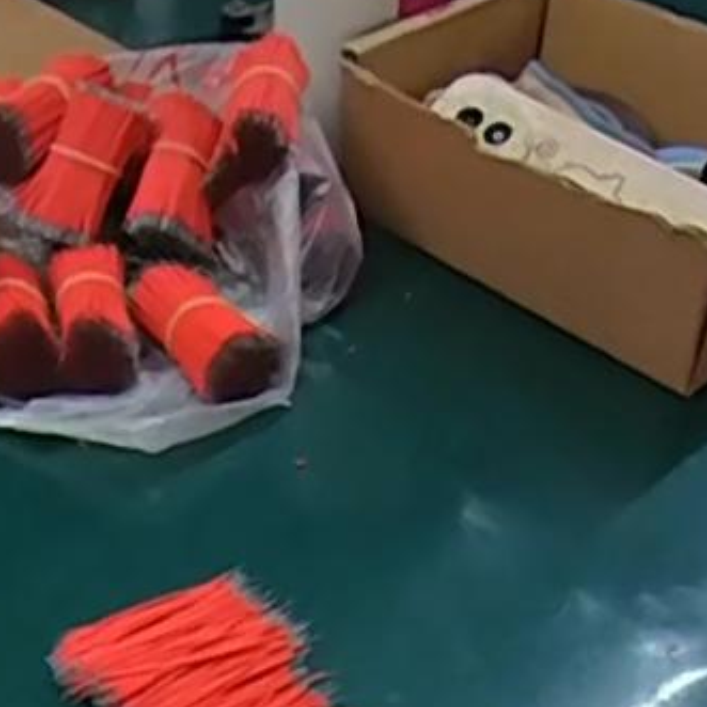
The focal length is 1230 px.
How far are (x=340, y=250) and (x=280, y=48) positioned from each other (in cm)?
9.8

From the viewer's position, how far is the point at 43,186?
534mm

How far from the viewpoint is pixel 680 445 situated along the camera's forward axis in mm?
518

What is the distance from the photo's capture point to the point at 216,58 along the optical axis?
0.618m

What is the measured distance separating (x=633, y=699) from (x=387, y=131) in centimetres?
29.5

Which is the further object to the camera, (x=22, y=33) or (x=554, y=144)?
(x=22, y=33)

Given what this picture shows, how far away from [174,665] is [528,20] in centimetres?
43.1

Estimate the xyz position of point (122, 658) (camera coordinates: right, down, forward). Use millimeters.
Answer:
(-75, 99, 393)

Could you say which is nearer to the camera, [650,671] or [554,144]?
[650,671]

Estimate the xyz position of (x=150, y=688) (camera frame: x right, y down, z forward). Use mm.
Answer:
(-65, 107, 385)

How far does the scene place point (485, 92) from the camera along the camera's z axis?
626 mm

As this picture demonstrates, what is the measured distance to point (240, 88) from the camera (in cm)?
56.1

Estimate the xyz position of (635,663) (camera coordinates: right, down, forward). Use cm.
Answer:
(9.6, 10.6, 42.2)

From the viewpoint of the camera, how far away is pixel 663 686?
414 mm

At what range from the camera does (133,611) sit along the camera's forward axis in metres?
0.417

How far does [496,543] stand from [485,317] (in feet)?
0.515

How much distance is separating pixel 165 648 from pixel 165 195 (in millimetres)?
227

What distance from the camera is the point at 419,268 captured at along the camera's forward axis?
1.986 ft

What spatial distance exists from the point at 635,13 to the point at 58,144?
1.022ft

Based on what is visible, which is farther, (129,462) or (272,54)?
(272,54)

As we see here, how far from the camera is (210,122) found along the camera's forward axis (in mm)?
561

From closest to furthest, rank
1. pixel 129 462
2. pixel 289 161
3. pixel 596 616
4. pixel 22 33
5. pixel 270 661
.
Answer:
pixel 270 661
pixel 596 616
pixel 129 462
pixel 289 161
pixel 22 33

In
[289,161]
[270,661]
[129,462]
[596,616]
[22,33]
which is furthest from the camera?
[22,33]
